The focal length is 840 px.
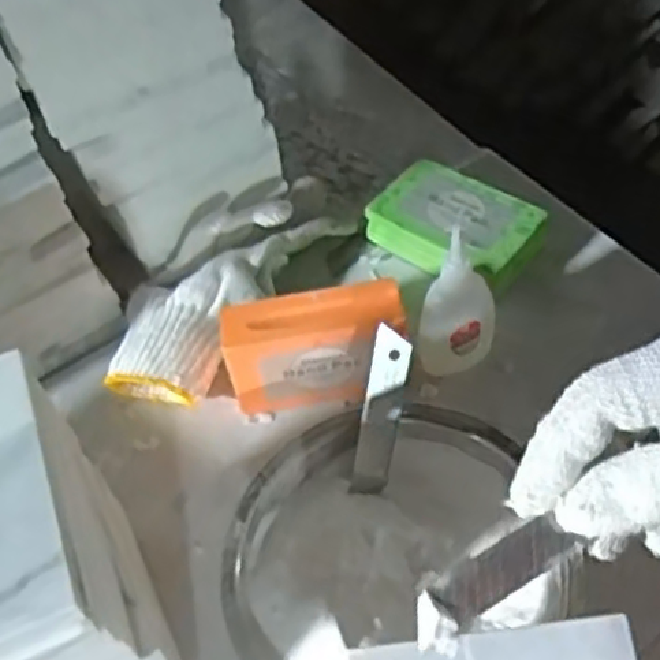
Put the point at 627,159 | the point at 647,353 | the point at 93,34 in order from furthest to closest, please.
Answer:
the point at 627,159, the point at 93,34, the point at 647,353

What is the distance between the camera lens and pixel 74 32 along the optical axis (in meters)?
0.371

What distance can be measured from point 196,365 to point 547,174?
4.377 ft

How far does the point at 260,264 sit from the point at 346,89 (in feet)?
0.710

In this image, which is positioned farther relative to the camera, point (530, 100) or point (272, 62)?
point (530, 100)

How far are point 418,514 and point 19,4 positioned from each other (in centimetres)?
28.4

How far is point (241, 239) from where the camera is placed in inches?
19.43

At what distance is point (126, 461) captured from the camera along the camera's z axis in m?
0.446

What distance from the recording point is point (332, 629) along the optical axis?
348mm

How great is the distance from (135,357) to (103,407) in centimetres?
3.8

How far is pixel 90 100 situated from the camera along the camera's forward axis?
15.76 inches

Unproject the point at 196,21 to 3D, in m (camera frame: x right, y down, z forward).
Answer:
(-0.063, -0.146, 0.392)

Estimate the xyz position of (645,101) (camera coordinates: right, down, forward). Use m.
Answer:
(0.581, -0.420, 1.511)

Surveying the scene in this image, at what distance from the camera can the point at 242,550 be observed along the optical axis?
377 millimetres

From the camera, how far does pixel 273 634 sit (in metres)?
0.358

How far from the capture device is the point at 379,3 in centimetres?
187.9

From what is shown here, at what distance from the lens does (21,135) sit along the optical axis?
375 mm

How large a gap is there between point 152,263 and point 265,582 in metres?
0.211

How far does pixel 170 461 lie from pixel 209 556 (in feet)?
0.181

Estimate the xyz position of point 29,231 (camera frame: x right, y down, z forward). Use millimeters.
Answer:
(-146, -48, 412)

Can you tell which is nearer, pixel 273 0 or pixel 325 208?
pixel 325 208

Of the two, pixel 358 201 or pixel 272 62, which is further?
pixel 272 62

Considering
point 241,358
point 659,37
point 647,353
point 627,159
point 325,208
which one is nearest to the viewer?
point 647,353
